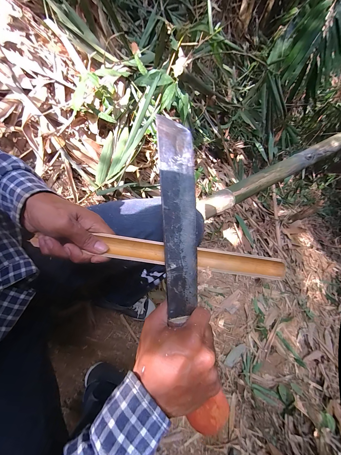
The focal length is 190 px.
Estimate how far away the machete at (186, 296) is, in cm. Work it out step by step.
Endpoints: (164, 116), (208, 436)
True size ≈ 40.4 cm
Size in the image = sqrt((208 - 164)^2 + (436 - 116)^2) = 323 px
Distance from the camera = focal length * true size / size in the image = 190 * 40.4 / 323 = 23.8 cm
